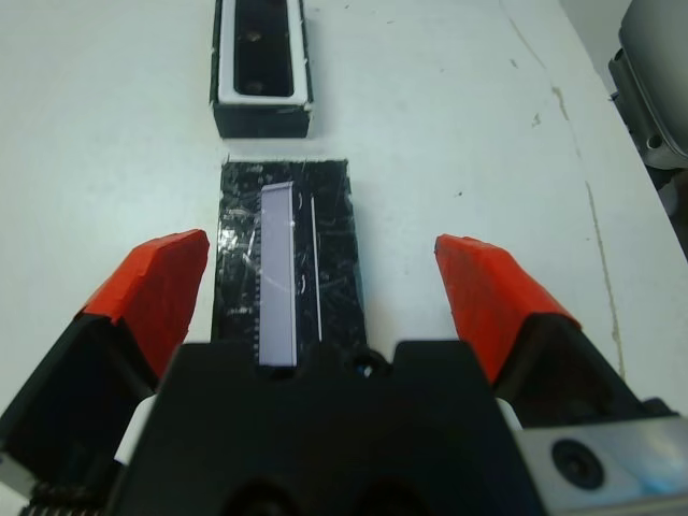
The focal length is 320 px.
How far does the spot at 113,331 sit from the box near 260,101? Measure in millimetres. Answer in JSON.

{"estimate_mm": 133}

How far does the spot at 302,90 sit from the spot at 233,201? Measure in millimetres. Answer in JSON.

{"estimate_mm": 71}

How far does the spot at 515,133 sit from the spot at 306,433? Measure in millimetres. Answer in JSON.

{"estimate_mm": 216}

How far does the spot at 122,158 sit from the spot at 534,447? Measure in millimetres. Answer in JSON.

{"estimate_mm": 204}

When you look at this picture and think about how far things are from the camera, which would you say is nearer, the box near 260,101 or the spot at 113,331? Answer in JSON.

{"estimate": "spot at 113,331"}

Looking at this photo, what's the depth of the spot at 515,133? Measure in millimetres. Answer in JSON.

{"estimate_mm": 193}

